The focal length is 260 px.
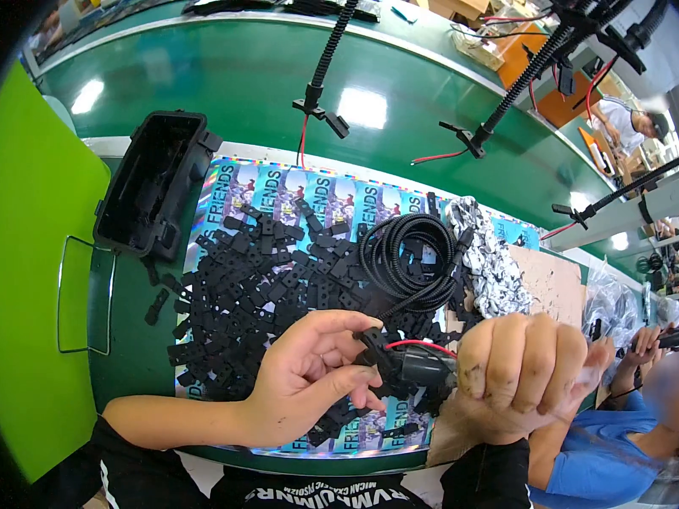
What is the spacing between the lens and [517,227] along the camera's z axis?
1.301 ft

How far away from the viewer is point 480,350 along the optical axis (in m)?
0.116

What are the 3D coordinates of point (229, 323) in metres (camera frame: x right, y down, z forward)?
(-0.131, 0.080, 0.282)

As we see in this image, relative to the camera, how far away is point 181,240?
285 millimetres

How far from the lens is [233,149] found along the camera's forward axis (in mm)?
329

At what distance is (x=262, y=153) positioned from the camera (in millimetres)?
340

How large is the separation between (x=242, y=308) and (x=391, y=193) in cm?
25.2

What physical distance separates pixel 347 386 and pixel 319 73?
22.2 centimetres

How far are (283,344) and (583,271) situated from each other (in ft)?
2.177

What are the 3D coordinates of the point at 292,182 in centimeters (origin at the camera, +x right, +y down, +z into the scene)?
(-6.4, -9.6, 33.9)

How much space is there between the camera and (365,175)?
0.362 meters

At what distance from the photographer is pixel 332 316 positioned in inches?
6.42

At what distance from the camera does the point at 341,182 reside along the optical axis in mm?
350

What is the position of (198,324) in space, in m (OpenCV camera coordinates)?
(-0.172, 0.082, 0.273)

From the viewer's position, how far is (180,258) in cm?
28.6
